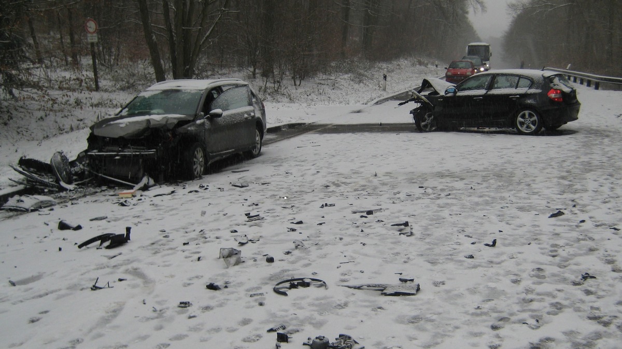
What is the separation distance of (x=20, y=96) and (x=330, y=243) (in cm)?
1692

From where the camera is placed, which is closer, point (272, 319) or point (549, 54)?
point (272, 319)

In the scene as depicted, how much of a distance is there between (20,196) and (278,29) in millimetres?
22003

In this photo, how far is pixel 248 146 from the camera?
11.4m

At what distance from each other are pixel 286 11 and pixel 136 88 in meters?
9.66

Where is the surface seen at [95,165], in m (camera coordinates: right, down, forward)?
(-3.73, -0.16, 8.71)

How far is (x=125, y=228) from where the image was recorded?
6.39 metres

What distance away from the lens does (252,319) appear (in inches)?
154

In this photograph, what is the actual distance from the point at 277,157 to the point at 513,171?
5.17 meters

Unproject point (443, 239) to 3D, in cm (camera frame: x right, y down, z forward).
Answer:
(150, 73, 568)

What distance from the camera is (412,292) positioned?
4.30 metres

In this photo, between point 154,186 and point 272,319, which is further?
point 154,186

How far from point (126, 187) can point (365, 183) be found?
411 centimetres

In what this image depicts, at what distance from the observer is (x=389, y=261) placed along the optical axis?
5.09m

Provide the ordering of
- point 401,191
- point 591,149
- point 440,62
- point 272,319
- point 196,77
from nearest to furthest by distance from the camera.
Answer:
1. point 272,319
2. point 401,191
3. point 591,149
4. point 196,77
5. point 440,62

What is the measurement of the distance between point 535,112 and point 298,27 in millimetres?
18125

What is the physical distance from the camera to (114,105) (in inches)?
789

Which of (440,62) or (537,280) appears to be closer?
(537,280)

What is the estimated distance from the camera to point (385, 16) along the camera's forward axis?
52.3m

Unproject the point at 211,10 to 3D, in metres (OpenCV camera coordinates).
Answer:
(-6.48, -10.73, 32.81)

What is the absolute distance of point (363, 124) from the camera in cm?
1762

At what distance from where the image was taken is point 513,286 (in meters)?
4.41

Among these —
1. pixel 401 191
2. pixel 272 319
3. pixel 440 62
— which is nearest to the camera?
pixel 272 319
